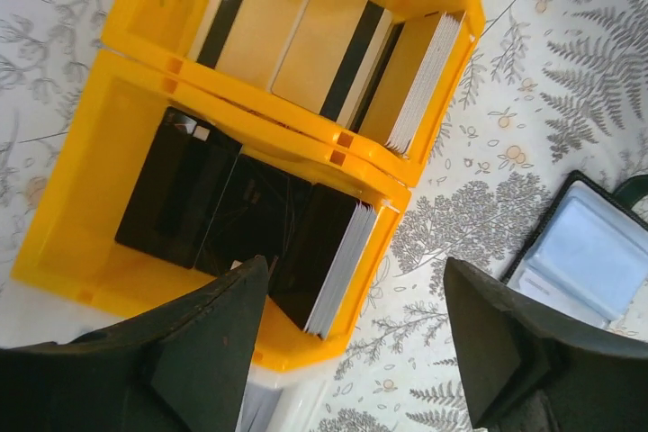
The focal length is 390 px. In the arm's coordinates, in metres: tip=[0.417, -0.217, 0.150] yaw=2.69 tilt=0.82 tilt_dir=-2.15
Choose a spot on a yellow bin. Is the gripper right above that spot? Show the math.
Yellow bin: pixel (74, 263)
Spot straight below the gripper: (340, 242)
Error right in the image ~ -0.138 m
Error up in the image ~ -0.007 m
Image right, in the arm's axes = (cos(yaw), sin(yaw)) = (cos(2.69), sin(2.69)) = (-0.900, 0.436)
Image up, in the arm's axes = (-sin(yaw), cos(yaw)) = (-0.436, -0.900)
Move = error right * image right + error up * image up = -0.138 * (-0.900, 0.436) + (-0.007) * (-0.436, -0.900) = (0.127, -0.054) m
New position = tip + move = (0.417, -0.217) + (0.127, -0.054) = (0.544, -0.271) m
Length of the move = sqrt(0.127**2 + (-0.054)**2) = 0.138 m
Lined up (within 0.02 m)? 0.138 >= 0.02, so no
